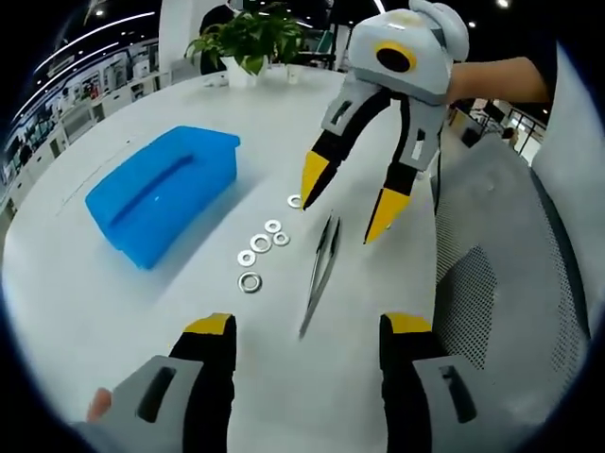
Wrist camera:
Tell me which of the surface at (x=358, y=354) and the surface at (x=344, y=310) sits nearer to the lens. the surface at (x=358, y=354)
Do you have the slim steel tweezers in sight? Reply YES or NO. YES
